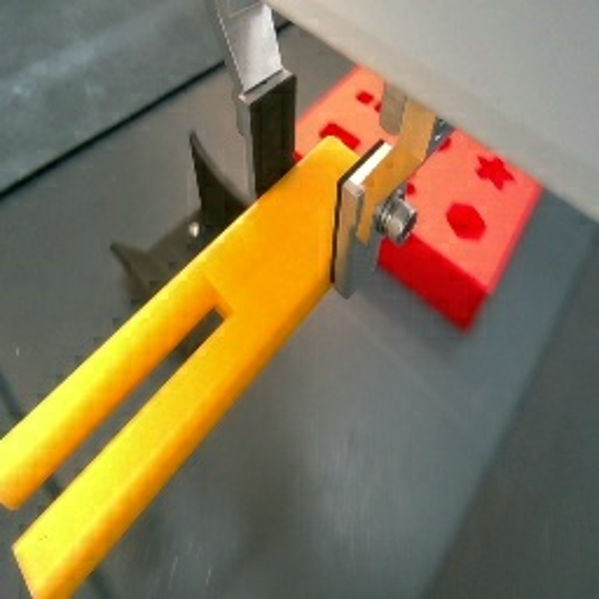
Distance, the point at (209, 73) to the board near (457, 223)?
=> I'd say 0.38 m.
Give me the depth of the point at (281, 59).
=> 0.55 m.
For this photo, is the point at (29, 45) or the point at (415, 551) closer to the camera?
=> The point at (415, 551).
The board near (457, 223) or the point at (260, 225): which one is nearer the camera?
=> The point at (260, 225) is closest.
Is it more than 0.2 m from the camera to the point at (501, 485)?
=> yes
